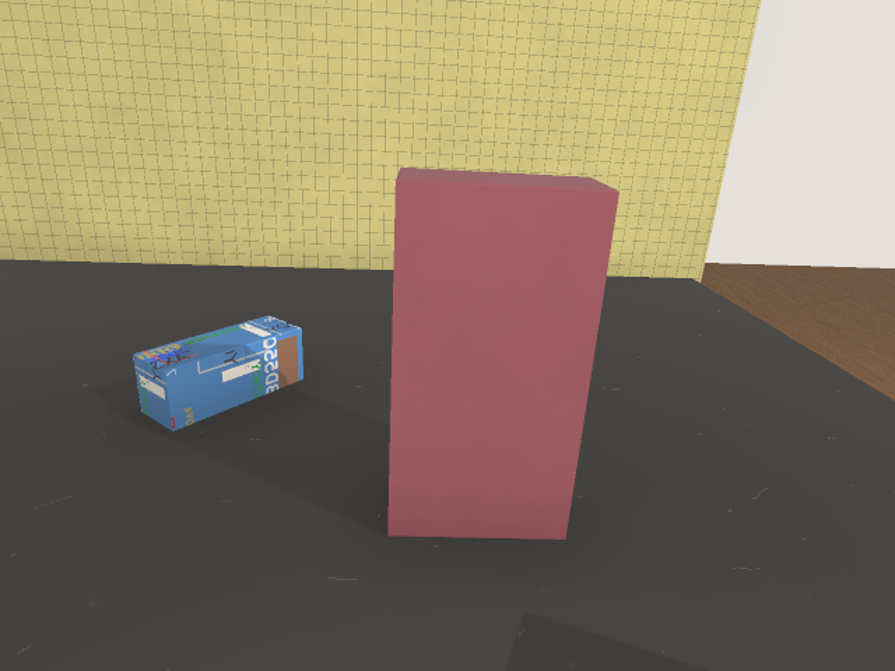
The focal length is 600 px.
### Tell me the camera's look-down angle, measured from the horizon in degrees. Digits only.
21

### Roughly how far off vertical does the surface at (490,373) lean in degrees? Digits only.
0

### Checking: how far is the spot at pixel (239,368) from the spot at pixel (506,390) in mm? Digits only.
209

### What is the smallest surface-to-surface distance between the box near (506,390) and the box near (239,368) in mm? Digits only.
136

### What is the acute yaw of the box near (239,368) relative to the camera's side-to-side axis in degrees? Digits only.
53

